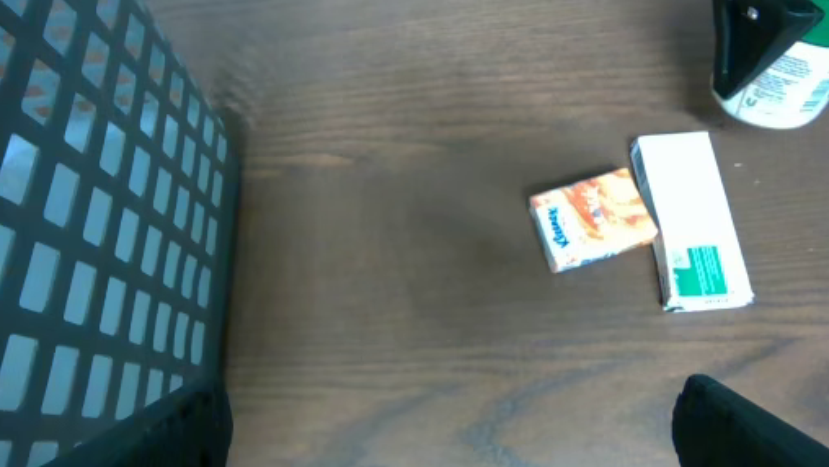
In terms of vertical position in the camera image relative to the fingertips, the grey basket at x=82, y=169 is further up.
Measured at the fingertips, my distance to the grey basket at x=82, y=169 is 8.9 in.
